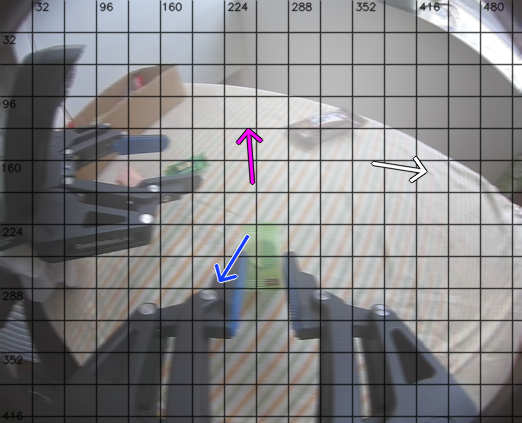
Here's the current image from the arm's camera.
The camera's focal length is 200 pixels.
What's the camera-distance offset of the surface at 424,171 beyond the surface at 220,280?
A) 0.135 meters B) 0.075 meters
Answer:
B
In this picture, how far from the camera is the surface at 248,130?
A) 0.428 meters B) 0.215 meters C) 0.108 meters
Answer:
B
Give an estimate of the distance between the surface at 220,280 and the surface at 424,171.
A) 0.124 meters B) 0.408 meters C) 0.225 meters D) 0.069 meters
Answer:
C
